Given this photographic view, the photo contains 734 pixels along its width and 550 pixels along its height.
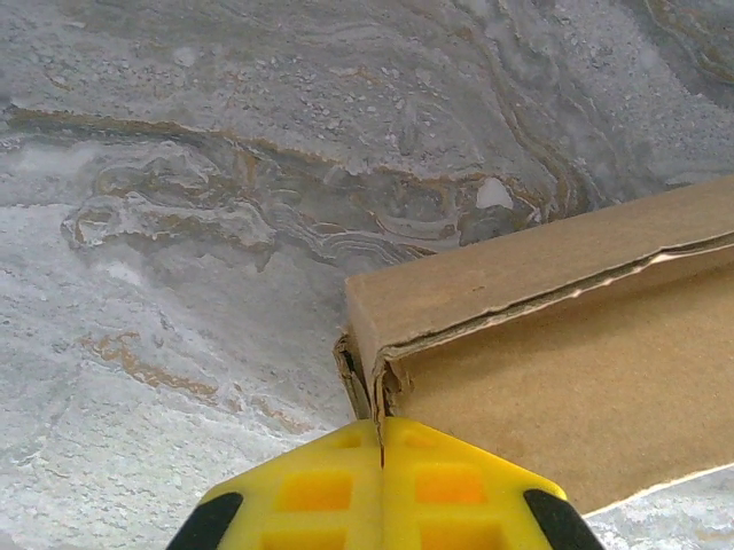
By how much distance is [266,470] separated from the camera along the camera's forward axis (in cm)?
7.0

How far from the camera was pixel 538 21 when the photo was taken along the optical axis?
25.5cm

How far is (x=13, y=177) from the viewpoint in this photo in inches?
8.67

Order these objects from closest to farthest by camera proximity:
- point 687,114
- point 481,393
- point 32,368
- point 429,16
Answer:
point 481,393 → point 32,368 → point 429,16 → point 687,114

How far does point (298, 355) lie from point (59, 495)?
13.9cm

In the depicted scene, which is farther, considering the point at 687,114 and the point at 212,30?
the point at 687,114

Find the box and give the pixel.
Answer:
(551,344)

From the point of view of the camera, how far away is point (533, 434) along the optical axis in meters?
0.142

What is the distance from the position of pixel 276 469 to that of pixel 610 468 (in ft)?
0.408

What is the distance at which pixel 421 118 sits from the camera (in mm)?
247

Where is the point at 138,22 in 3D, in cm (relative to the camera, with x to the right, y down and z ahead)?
(-11.9, -12.9, 22.7)

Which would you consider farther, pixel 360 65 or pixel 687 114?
pixel 687 114

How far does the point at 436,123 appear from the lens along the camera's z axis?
0.814ft

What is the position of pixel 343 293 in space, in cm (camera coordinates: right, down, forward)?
(-1.6, 1.0, 24.3)

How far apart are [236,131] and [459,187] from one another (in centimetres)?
12.3

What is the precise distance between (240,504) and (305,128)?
0.210 meters

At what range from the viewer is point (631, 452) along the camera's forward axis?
0.487ft

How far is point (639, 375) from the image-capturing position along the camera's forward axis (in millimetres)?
151
